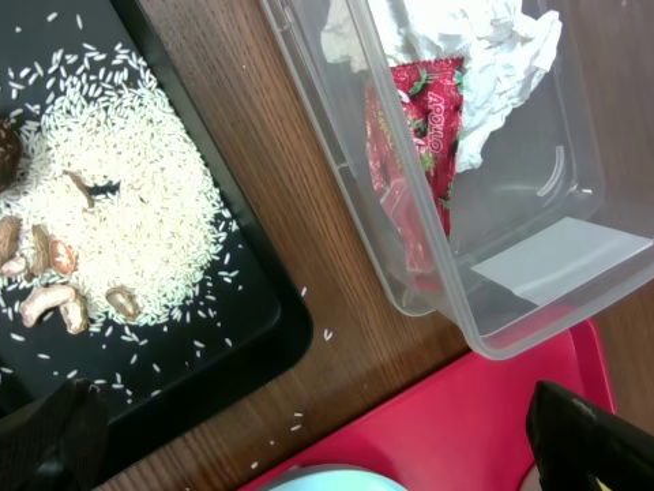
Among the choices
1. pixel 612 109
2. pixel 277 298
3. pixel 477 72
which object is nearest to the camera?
pixel 477 72

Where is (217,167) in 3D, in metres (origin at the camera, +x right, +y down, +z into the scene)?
(-0.063, -0.045, 0.254)

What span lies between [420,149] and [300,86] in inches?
3.16

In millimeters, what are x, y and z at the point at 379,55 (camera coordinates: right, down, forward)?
(20, -73, 171)

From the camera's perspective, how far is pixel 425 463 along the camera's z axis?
1.141ft

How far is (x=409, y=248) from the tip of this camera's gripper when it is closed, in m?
0.16

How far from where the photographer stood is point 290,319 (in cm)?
28.5

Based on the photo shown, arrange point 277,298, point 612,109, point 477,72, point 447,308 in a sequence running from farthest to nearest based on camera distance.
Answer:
1. point 612,109
2. point 277,298
3. point 477,72
4. point 447,308

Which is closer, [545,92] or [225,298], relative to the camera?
[225,298]

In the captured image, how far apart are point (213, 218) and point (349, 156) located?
3.64 inches

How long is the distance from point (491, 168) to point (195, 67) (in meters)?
0.20

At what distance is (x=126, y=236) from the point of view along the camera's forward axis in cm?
24.7

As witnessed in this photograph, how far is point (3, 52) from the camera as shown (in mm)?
214

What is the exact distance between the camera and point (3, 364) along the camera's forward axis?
0.24m

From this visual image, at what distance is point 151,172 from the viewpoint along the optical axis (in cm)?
24.5

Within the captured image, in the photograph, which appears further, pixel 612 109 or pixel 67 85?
pixel 612 109

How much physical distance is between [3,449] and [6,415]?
232 mm

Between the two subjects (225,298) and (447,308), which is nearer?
(447,308)

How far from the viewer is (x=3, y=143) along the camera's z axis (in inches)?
8.15

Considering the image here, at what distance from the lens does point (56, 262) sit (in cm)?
23.7

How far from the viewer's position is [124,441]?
0.853 feet

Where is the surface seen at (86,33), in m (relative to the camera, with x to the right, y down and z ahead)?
(-0.124, -0.109, 0.223)

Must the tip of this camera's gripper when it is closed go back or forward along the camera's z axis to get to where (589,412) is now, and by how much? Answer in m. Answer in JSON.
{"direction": "back", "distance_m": 0.018}

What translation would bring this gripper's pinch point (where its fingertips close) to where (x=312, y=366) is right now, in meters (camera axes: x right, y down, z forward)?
(-0.007, 0.048, 0.207)

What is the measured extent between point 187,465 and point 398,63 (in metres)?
0.29

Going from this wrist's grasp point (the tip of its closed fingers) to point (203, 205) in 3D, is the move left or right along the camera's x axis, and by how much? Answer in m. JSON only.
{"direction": "left", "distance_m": 0.069}

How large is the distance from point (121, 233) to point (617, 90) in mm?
327
